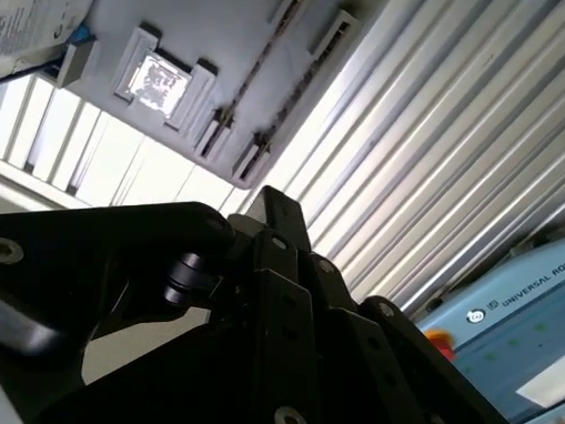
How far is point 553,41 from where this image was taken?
33.8 cm

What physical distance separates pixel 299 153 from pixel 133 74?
0.470 feet

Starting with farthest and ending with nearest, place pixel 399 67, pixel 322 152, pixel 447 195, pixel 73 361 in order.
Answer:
pixel 447 195
pixel 322 152
pixel 399 67
pixel 73 361

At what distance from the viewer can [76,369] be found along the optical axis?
2.78 inches

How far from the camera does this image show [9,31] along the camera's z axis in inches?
8.54

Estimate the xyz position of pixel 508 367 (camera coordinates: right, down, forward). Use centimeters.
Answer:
(23.0, 15.9, 45.3)

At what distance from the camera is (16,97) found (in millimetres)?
338

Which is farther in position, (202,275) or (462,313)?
(462,313)

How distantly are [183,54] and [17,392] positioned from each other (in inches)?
11.80

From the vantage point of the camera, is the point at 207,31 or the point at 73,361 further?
the point at 207,31

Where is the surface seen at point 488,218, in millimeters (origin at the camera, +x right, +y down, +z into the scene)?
(186, 6, 408)

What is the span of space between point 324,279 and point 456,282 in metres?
0.364

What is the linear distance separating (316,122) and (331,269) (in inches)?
9.78

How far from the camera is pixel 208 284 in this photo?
107 millimetres

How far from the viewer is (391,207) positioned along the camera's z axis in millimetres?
399

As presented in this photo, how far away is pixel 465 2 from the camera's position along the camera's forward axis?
0.323 m

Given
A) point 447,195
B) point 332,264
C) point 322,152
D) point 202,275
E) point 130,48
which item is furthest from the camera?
point 447,195

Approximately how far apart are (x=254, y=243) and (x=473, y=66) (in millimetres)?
297

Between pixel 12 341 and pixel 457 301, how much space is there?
40.4 centimetres

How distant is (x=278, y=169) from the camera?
379 mm

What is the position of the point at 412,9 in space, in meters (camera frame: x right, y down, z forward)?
(0.092, -0.144, 0.324)

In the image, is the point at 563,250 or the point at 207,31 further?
the point at 563,250

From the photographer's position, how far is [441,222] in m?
0.409
